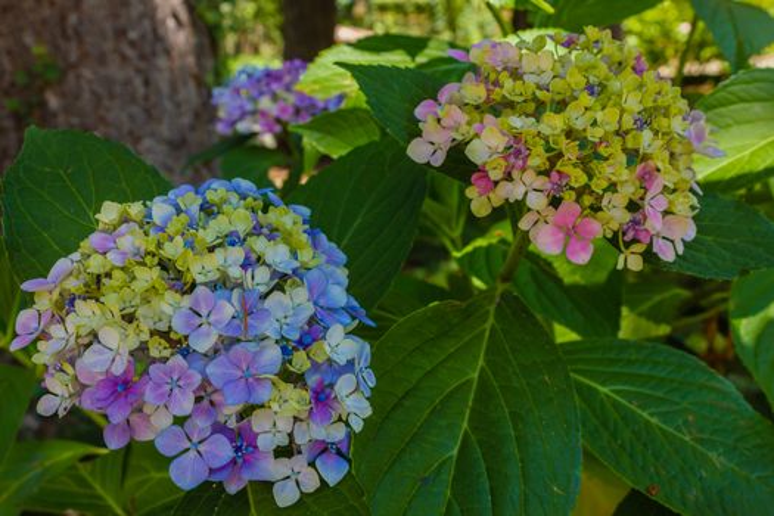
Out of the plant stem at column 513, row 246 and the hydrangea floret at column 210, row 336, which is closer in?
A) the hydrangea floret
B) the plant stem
A
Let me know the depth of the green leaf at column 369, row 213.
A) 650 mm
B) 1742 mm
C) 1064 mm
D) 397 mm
A
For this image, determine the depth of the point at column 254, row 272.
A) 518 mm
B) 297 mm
A
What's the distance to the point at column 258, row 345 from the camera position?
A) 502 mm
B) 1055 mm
A
